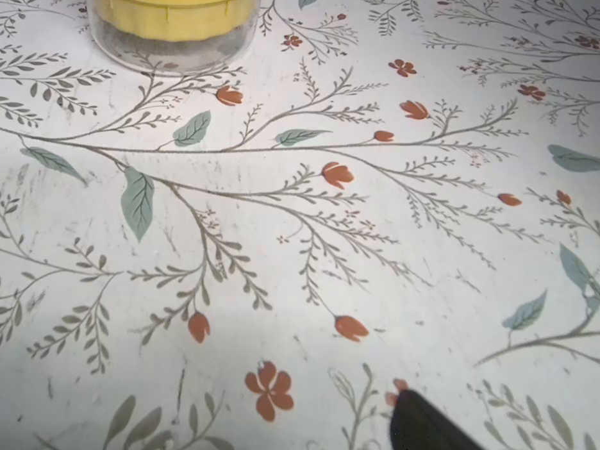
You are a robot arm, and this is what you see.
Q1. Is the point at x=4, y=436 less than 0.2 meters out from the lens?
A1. yes

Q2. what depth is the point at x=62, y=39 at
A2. The camera is 24.0 centimeters from the point at x=62, y=39.

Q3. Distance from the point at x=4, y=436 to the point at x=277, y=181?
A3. ~14.7 centimeters

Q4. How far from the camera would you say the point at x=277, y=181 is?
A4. The camera is 21.4 centimeters from the point at x=277, y=181.

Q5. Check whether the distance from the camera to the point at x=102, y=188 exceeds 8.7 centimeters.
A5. yes

